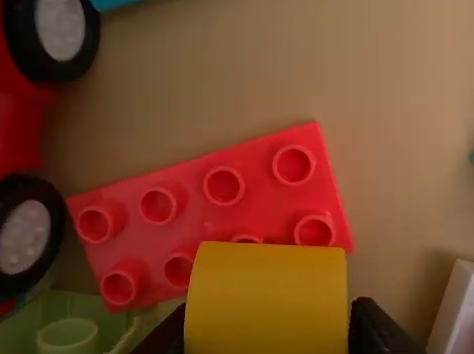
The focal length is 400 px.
If you want to line up with the red brick near <222, 185>, is it a left or a right move?
1) left
2) right
-> 1) left
Before grasping the yellow block near <267, 313>, what lateral and vertical alignment move is needed (meters)?
-> 0.002 m to the left, 0.015 m up
Distance from the jaw tips to the red brick near <222, 185> along the approach axis (meters)?
-> 0.010 m
What's the camera's distance to the yellow block near <267, 313>?
1) 0.077 m
2) 0.039 m
-> 1) 0.077 m
